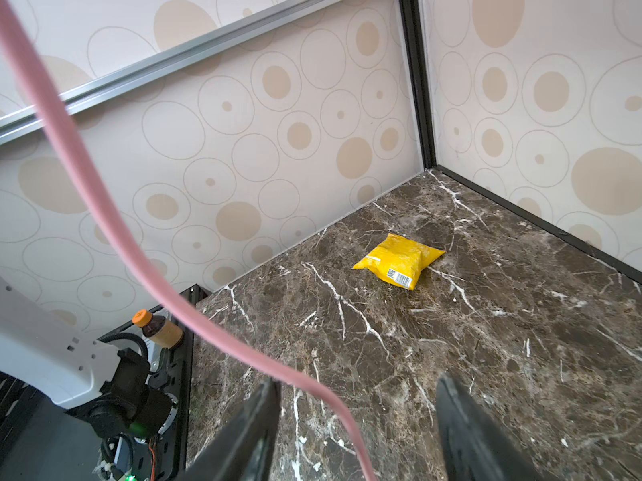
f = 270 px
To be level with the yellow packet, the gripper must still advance 13.7 inches.
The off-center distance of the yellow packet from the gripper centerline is 2.9 inches to the right.
